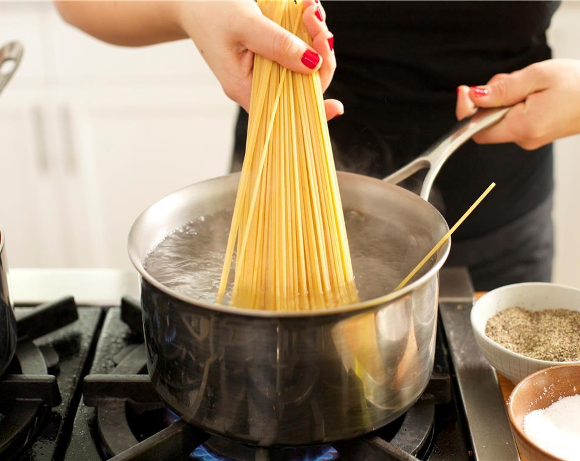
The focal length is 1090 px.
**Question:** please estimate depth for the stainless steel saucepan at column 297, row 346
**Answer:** 70.0 cm

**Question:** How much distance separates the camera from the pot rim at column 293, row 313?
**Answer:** 68.9 cm

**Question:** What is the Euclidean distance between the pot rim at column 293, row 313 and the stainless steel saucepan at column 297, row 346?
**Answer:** 2.5 cm

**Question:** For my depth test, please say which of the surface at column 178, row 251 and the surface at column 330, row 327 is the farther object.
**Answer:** the surface at column 178, row 251

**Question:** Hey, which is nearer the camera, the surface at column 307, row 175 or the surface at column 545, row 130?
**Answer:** the surface at column 307, row 175

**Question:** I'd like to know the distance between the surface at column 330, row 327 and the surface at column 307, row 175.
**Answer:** 13.3 cm

